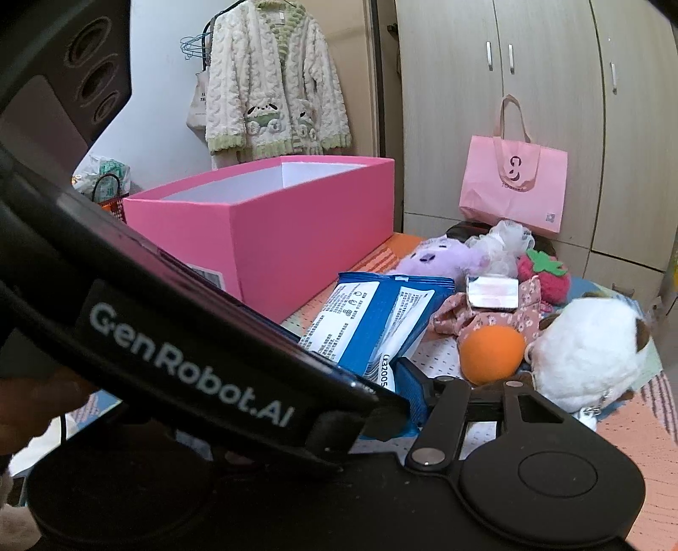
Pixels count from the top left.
[request] Between the spot at pixel 487,365 and the spot at pixel 348,109, how far is it?
1) 1.267 metres
2) 2.003 metres
[reply] 1
[request] does the camera sit more than 0.81 metres from the spot at pixel 348,109
1) No
2) Yes
[reply] 2
[request] does the camera sit more than 0.29 metres from the spot at pixel 487,365
1) Yes
2) No
[reply] 2
[request] So how far away from us is the spot at pixel 336,67 in this picture?
1) 1.533 metres
2) 2.206 metres
3) 1.065 metres
[reply] 3
[request] Give me the depth of the spot at pixel 457,149.
1) 0.908 metres
2) 1.568 metres
[reply] 1
[request] Please tell me the depth of the spot at pixel 544,165 as seen from the camera.
1) 0.415 metres
2) 0.704 metres
[reply] 2
[request] Looking from the camera, how much further away is the spot at pixel 314,96 than the spot at pixel 585,165?
1) 0.176 metres
2) 0.330 metres
[reply] 2
